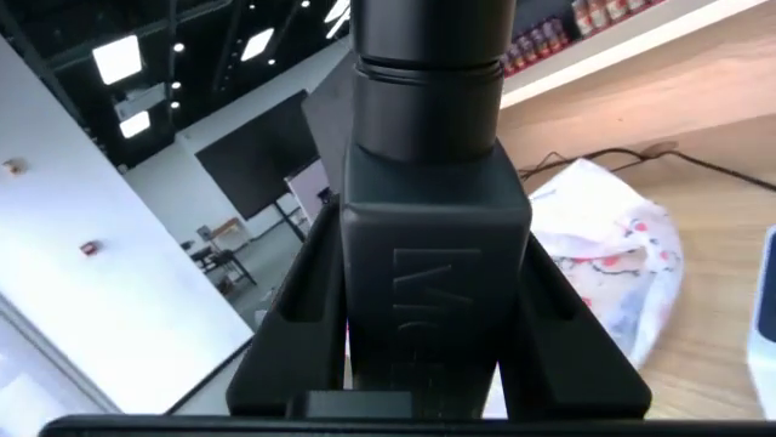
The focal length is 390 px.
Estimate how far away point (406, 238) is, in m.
0.07
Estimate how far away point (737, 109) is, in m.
0.47
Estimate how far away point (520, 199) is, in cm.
7.4
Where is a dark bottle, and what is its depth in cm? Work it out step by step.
Pixel: (438, 206)
Opposite edges: (342, 208), (530, 208)
Span in pixels = 530 − 342 = 188 px
True span ≈ 3.5 cm
Depth = focal length × true span / span in pixels = 390 × 3.5 / 188 = 7.3 cm
